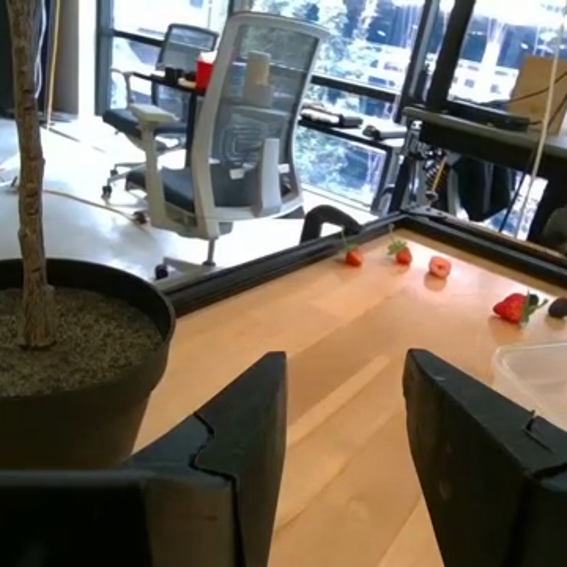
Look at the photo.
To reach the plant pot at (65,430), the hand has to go left.
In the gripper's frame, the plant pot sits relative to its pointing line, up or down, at 69 mm down.
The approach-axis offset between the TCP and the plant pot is 77 mm.
